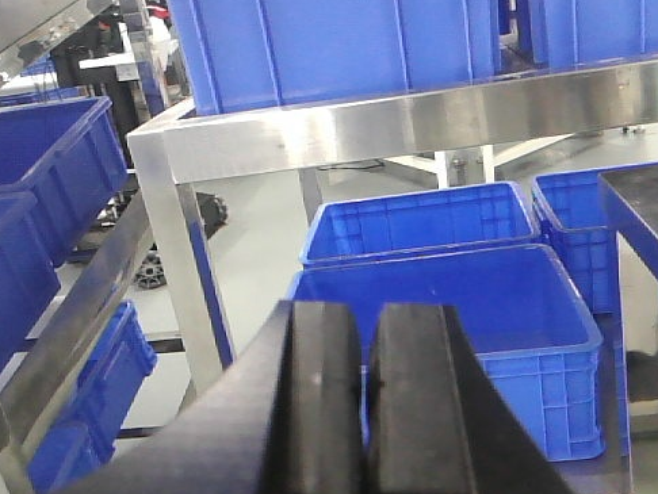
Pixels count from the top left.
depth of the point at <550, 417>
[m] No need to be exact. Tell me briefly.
Relative to the camera, the point at <550, 417> sits at a depth of 0.85 m.
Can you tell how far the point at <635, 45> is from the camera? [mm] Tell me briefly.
The estimated depth of the point at <635, 45> from the camera is 649 mm.
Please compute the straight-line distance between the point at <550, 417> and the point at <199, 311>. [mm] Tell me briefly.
The distance from the point at <550, 417> to the point at <199, 311> is 456 mm.
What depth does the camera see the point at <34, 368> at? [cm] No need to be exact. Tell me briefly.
The depth of the point at <34, 368> is 89 cm.
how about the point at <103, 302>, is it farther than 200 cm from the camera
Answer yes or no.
No.
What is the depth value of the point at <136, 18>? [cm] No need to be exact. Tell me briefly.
Seen from the camera, the point at <136, 18> lies at a depth of 126 cm.
